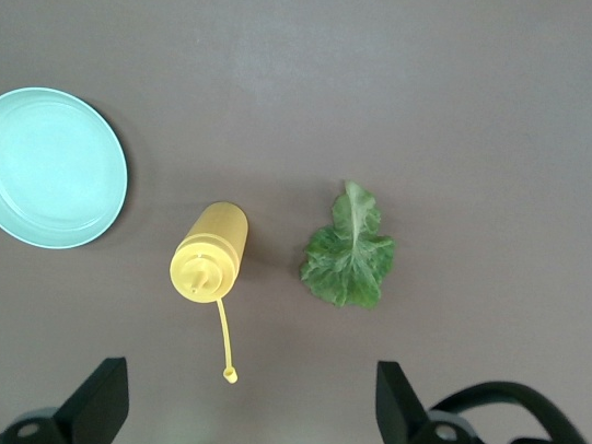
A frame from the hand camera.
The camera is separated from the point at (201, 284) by 15.1 inches.
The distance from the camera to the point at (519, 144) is 20.8 inches.
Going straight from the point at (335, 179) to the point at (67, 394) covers 19.8 inches.
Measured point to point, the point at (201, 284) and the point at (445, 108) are 14.0 inches apart.
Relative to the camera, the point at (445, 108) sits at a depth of 20.3 inches.
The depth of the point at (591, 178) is 21.3 inches.
